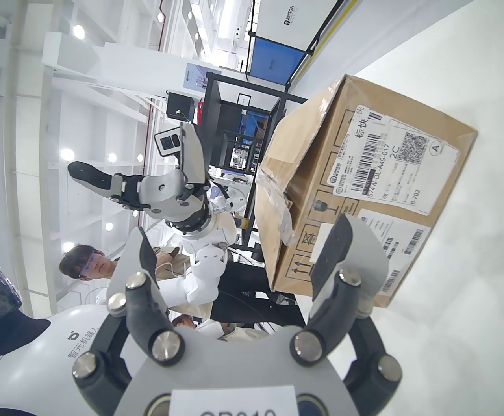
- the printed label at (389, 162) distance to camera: 7 inches
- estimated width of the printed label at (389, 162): 3 inches
